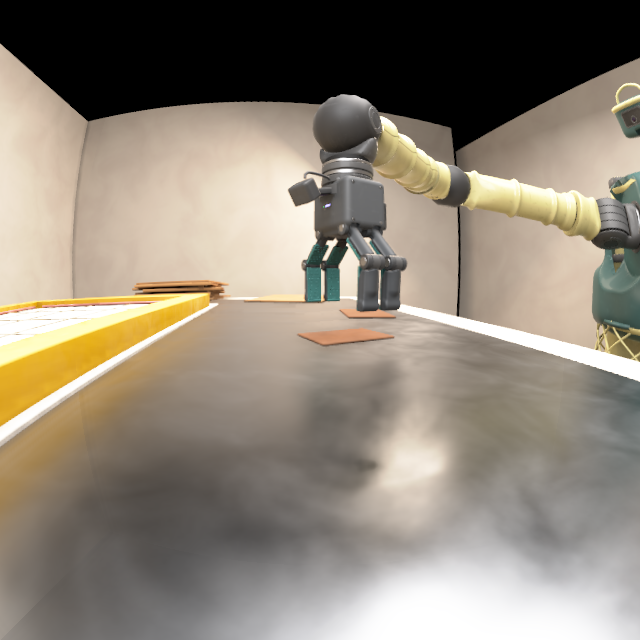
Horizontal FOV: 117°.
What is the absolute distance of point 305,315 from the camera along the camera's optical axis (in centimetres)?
60.0

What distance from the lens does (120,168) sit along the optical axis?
2078 millimetres

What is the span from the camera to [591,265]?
1374 millimetres

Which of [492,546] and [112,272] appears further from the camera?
[112,272]

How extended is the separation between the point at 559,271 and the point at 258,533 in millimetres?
2290

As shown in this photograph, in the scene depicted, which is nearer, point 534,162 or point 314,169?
point 534,162

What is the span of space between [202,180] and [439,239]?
6.940 feet

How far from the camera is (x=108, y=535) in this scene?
0.203 feet

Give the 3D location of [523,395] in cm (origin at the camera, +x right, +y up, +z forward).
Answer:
(13.5, -5.0, 17.3)

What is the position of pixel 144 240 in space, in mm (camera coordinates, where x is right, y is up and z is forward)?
(-1430, 648, 2215)

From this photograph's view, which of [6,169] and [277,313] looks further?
[6,169]

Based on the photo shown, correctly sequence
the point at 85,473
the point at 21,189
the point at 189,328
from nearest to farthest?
the point at 85,473
the point at 189,328
the point at 21,189

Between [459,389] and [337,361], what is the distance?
0.111m

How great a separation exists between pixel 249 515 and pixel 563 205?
0.919 metres

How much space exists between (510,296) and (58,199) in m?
3.746

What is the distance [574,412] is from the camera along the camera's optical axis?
13.7cm

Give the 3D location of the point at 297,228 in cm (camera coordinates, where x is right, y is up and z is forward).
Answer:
(-18.0, 73.1, 242.1)

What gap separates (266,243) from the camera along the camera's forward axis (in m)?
2.396

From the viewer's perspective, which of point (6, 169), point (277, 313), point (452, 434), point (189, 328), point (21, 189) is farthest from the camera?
point (21, 189)

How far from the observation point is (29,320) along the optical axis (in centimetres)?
38.2

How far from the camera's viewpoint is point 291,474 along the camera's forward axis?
0.352 feet

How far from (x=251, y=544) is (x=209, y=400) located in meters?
0.116

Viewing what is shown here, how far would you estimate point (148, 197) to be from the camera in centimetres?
217.0
